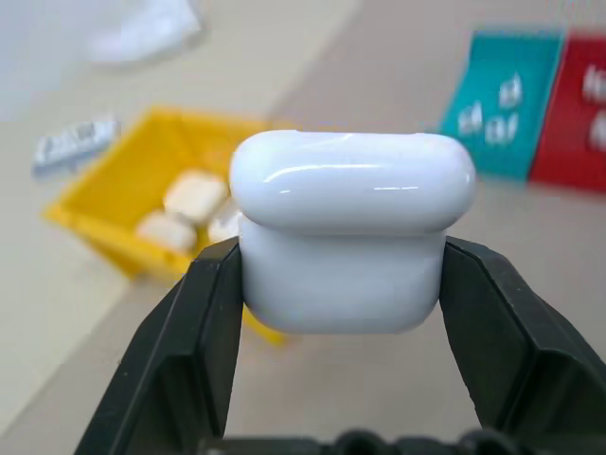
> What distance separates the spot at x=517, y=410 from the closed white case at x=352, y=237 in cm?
4.5 cm
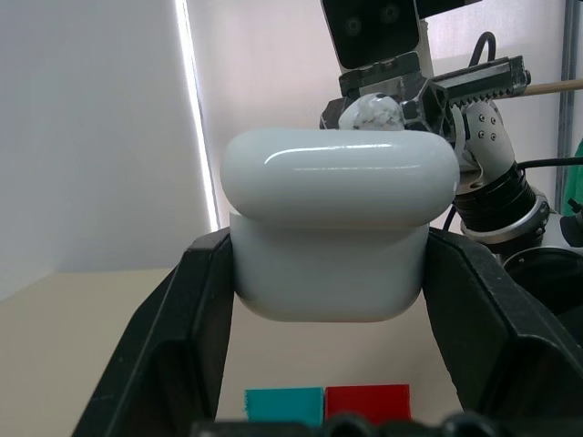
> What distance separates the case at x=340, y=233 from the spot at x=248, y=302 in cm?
3.2 cm
